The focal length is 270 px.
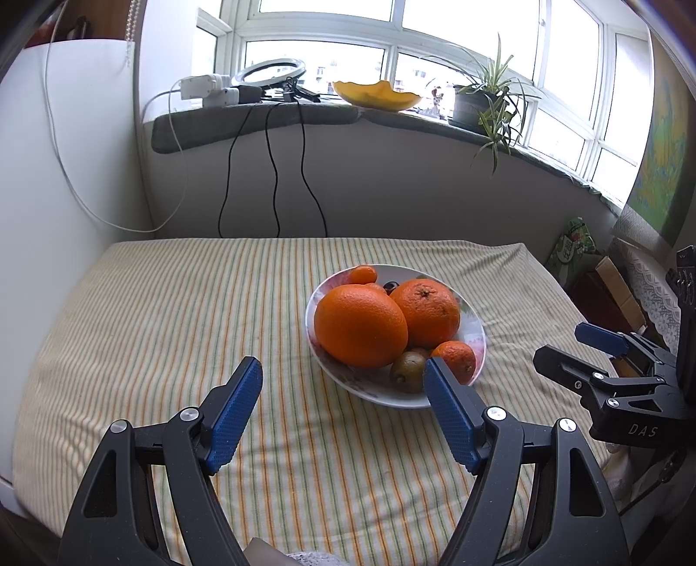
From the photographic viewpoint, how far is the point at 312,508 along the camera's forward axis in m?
0.138

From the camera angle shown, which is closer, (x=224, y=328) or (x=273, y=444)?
(x=273, y=444)

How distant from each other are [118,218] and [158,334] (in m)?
0.327

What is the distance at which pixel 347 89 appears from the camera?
0.424 m

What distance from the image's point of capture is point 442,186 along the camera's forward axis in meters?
0.537

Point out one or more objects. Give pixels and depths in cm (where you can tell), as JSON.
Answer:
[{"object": "white floral plate", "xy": [476, 325], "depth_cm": 25.0}, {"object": "yellow bowl", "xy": [376, 92], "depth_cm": 40.0}, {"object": "kiwi", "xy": [408, 372], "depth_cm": 18.9}, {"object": "striped tablecloth", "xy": [183, 314], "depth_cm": 26.1}, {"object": "white panel", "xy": [80, 152]}, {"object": "potted plant", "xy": [487, 105], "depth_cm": 40.2}]

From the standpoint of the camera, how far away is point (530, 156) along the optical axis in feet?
1.601

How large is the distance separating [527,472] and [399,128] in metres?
0.566

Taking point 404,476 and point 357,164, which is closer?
point 404,476

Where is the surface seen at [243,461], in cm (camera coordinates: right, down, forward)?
(-7.3, 12.8, 15.7)

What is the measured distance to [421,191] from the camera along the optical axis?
1.771 feet

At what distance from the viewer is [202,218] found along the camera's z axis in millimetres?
500

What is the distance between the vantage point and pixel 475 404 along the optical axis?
0.248ft

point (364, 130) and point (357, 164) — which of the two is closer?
point (364, 130)

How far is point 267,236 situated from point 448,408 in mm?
533

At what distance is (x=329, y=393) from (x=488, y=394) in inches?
6.13

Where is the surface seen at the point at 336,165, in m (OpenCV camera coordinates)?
(-0.012, -0.240, 0.483)

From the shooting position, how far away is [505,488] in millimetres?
40
